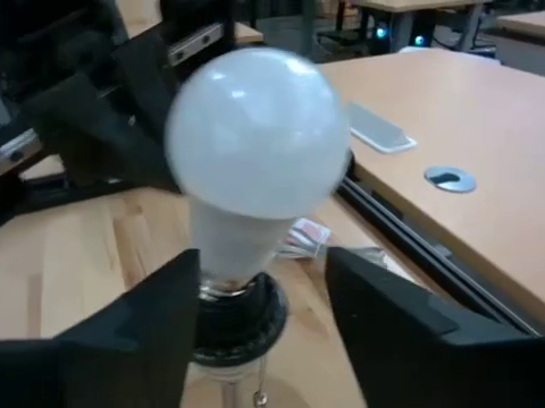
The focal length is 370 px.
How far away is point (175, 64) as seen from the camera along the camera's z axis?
0.696 feet

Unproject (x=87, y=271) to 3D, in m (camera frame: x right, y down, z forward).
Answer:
(-0.224, 0.082, 0.431)

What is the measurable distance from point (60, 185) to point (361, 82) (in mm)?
788

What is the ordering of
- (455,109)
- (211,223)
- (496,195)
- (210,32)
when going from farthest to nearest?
(455,109) > (496,195) > (210,32) > (211,223)

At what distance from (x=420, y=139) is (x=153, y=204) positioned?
19.93 inches

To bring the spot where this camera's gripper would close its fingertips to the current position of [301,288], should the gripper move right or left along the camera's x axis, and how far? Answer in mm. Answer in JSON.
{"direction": "right", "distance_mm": 31}

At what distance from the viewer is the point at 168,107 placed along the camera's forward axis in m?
0.171

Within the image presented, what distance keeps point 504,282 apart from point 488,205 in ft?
0.474

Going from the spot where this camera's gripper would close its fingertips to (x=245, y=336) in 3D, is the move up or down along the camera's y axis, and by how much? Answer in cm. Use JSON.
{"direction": "down", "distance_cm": 3.1}

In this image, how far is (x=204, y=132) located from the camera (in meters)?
0.105

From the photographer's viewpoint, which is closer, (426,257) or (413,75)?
(426,257)

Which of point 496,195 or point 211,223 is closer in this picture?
point 211,223

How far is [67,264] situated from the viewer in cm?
43.8

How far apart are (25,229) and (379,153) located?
1.902 feet

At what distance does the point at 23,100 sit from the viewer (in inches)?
6.45

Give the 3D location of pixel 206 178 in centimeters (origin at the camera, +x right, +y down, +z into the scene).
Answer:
(-2.0, -0.7, 10.7)

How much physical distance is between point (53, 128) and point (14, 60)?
0.041m

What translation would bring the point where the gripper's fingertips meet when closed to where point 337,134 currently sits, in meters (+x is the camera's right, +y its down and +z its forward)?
(0.018, -0.039, 0.003)

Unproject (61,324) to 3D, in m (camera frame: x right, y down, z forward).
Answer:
(-0.221, 0.127, 0.369)

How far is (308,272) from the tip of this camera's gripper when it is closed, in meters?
0.342

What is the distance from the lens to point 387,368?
0.079 m

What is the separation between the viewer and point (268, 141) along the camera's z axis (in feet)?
0.341

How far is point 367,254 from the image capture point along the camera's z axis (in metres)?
0.461

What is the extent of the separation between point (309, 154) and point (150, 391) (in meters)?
0.073

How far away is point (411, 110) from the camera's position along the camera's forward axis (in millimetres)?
843

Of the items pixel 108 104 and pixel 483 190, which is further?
pixel 483 190

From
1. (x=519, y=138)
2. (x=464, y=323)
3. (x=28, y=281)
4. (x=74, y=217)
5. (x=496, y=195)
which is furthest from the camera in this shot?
(x=519, y=138)
